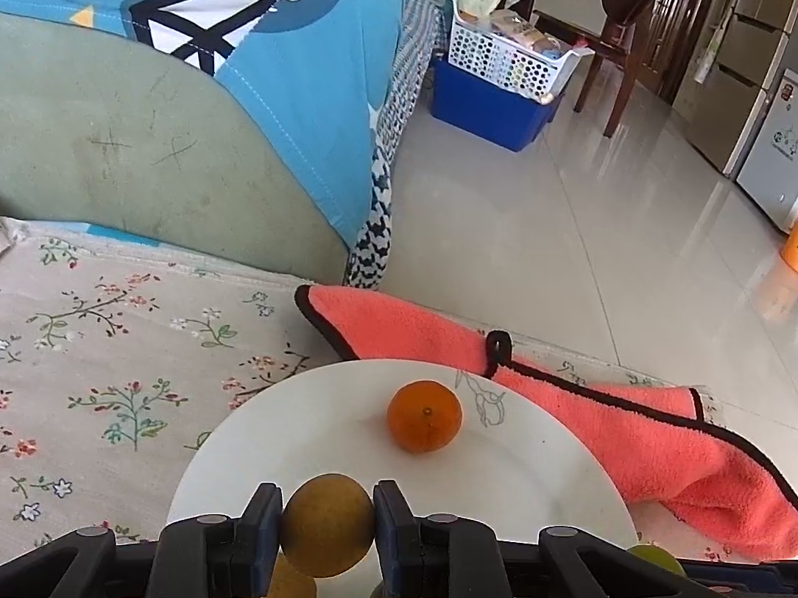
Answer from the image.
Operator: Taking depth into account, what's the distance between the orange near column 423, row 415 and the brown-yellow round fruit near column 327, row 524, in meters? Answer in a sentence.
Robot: The real-world distance between the orange near column 423, row 415 and the brown-yellow round fruit near column 327, row 524 is approximately 0.115 meters.
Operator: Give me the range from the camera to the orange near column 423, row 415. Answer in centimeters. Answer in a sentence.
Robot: The orange near column 423, row 415 is at a depth of 23.6 centimeters.
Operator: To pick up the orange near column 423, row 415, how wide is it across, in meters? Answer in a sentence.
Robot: Side to side, the width of the orange near column 423, row 415 is about 0.034 meters.
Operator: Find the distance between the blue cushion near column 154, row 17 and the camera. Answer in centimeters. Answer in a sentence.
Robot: Along the camera's viewing axis, the blue cushion near column 154, row 17 is 25.6 centimeters out.
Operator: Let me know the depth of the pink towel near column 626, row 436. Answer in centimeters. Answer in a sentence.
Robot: The distance between the lens and the pink towel near column 626, row 436 is 24.6 centimeters.
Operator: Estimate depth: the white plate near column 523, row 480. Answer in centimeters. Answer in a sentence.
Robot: The depth of the white plate near column 523, row 480 is 24.5 centimeters.
